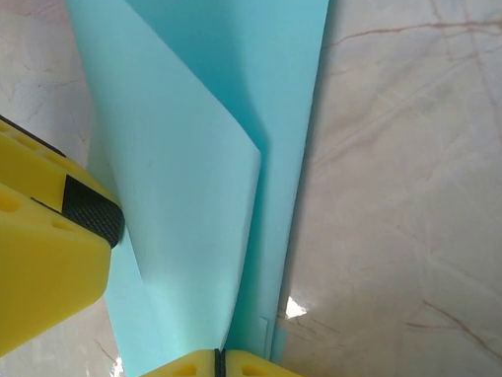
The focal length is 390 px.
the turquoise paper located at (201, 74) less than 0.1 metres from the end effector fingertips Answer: yes
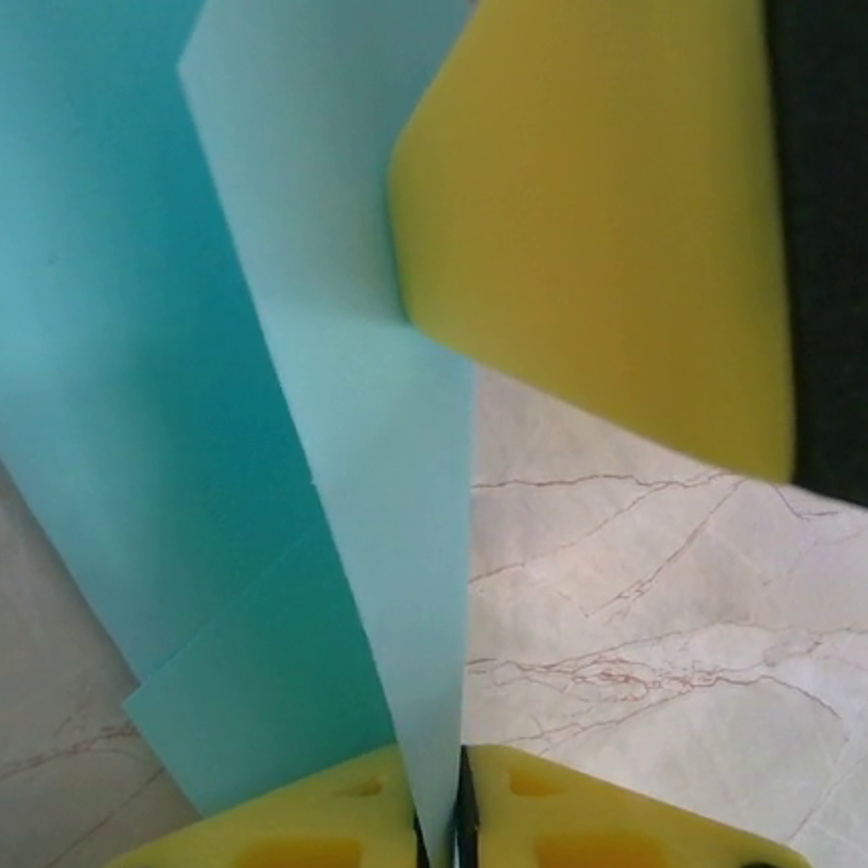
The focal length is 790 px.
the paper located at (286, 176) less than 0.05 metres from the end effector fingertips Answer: no
